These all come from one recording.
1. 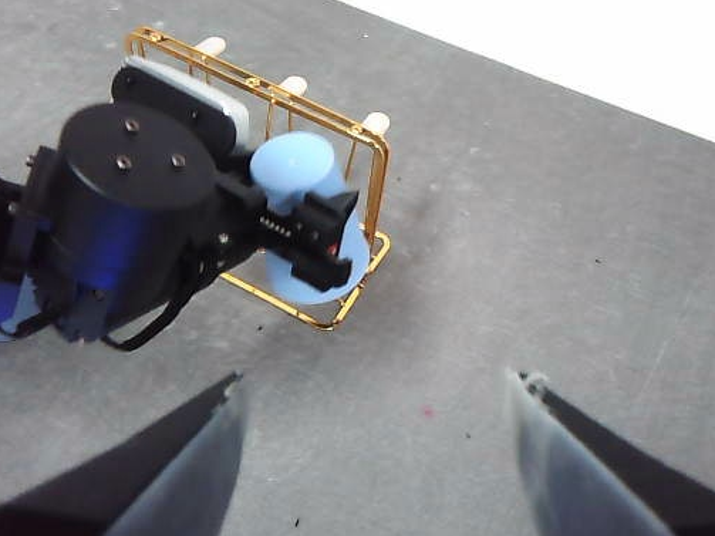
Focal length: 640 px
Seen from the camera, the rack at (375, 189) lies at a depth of 19.1 inches.
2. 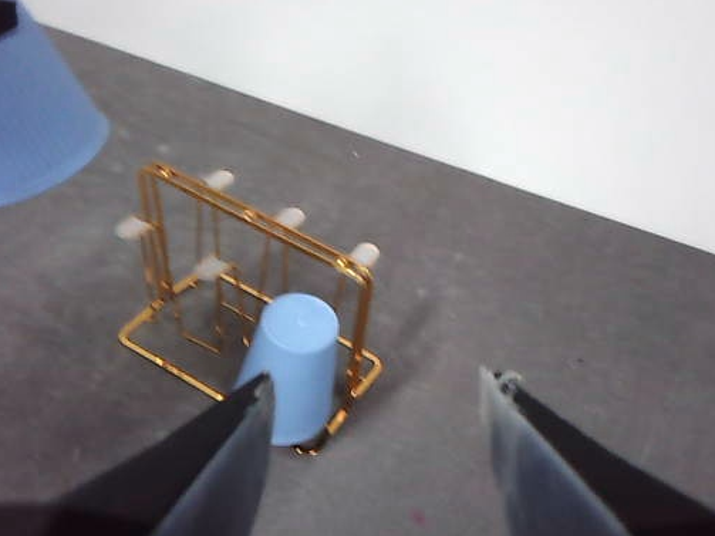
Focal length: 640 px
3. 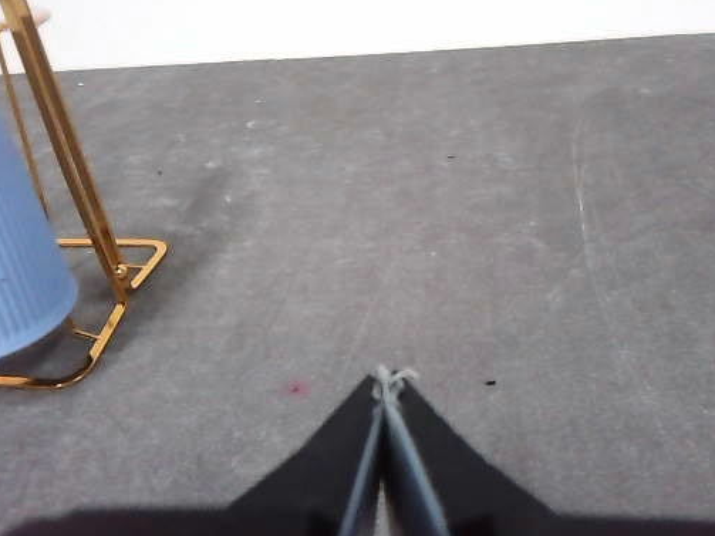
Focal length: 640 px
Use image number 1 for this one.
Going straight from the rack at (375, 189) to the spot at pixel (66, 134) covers 9.8 inches.
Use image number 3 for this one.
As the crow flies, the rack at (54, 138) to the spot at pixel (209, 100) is 13.4 inches.
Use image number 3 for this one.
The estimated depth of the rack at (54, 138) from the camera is 11.9 inches.
